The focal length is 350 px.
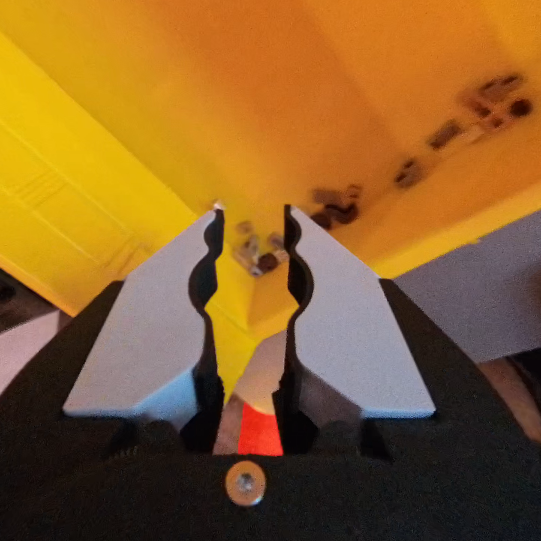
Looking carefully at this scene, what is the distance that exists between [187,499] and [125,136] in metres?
0.20

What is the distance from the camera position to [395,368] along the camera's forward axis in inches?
2.91

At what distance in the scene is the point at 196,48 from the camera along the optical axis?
16.4cm

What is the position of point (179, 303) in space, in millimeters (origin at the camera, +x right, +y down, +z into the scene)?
(-23, 8, 87)

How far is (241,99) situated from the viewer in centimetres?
17.8

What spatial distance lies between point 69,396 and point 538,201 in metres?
0.18

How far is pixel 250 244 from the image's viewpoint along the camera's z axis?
0.764 ft

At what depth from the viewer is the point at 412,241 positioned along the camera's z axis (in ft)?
0.56

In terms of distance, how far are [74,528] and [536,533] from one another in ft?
0.21

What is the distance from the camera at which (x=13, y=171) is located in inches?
5.74

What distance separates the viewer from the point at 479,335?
10.70 inches

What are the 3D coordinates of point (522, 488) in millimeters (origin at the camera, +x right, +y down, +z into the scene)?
(38, 33, 58)

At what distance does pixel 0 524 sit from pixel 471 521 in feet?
0.21

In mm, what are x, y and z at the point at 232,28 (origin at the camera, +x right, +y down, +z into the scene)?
(-19, -119, 157)

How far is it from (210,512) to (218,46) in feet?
0.61

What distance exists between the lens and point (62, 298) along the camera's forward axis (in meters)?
0.14

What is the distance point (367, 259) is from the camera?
0.18 m
